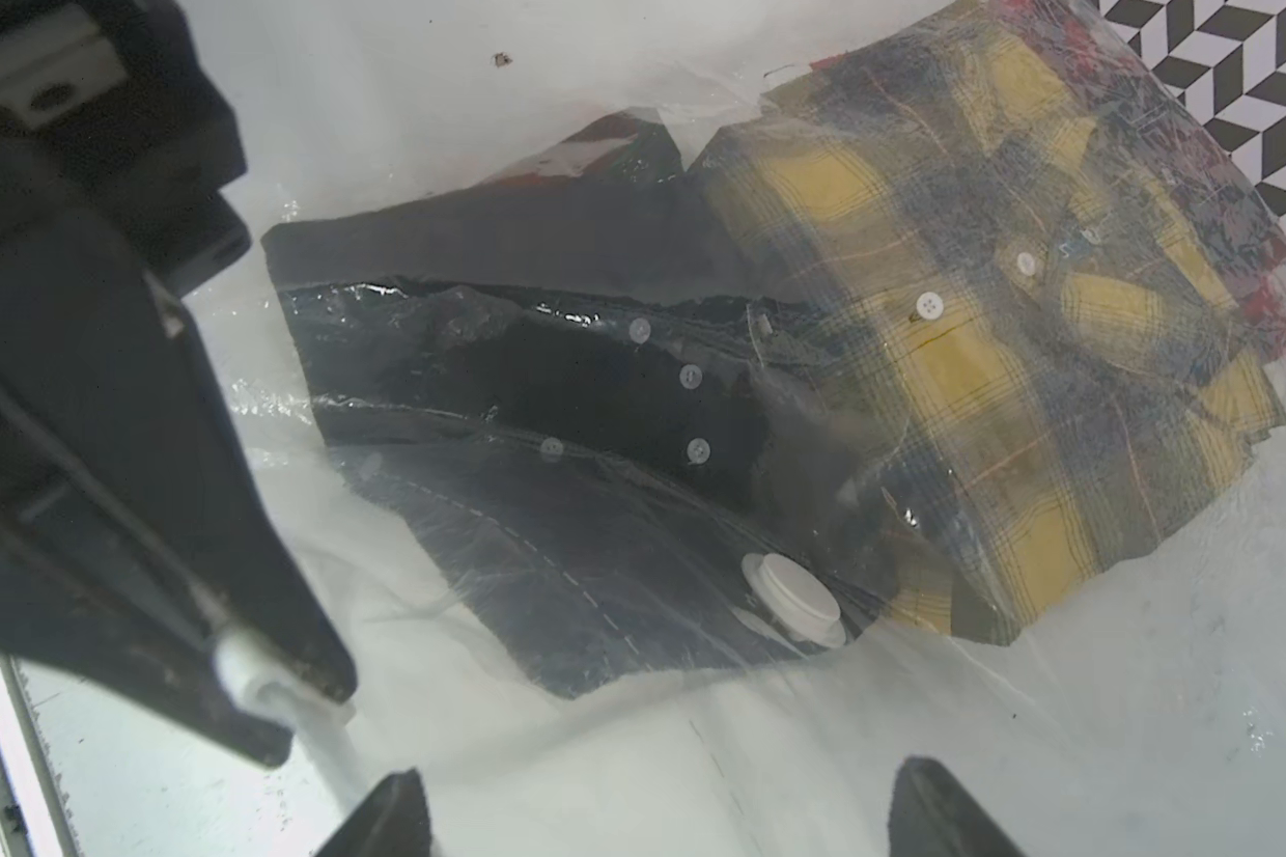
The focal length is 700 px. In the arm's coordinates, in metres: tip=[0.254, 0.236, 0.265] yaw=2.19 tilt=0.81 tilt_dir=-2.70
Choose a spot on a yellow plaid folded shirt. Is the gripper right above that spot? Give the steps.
Yellow plaid folded shirt: at (1021, 403)
Where the gripper would land: (482, 684)
Error right in the image: about 0.246 m
Error up in the image: about 0.122 m
Image right, in the arm's axes = (cos(yaw), sin(yaw)) = (cos(2.19), sin(2.19)) = (-0.580, 0.814)
Image up, in the arm's axes = (-sin(yaw), cos(yaw)) = (-0.814, -0.580)
Move = error right * image right + error up * image up = 0.246 * (-0.580, 0.814) + 0.122 * (-0.814, -0.580) = (-0.242, 0.129) m
New position = tip + move = (0.254, 0.236) + (-0.242, 0.129) = (0.012, 0.365) m
Length of the move = sqrt((-0.242)^2 + 0.129^2) = 0.274 m
Lined up (within 0.02 m)? 0.274 >= 0.02, so no
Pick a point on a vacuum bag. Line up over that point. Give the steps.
Vacuum bag: at (916, 705)
Where the gripper would land: (482, 684)
Error right in the image: about 0.224 m
Error up in the image: about -0.008 m
Image right, in the arm's axes = (cos(yaw), sin(yaw)) = (cos(2.19), sin(2.19)) = (-0.580, 0.814)
Image up, in the arm's axes = (-sin(yaw), cos(yaw)) = (-0.814, -0.580)
Move = error right * image right + error up * image up = 0.224 * (-0.580, 0.814) + (-0.008) * (-0.814, -0.580) = (-0.123, 0.187) m
New position = tip + move = (0.254, 0.236) + (-0.123, 0.187) = (0.131, 0.423) m
Length of the move = sqrt((-0.123)^2 + 0.187^2) = 0.224 m
Lined up already (within 0.02 m)? 0.224 >= 0.02, so no
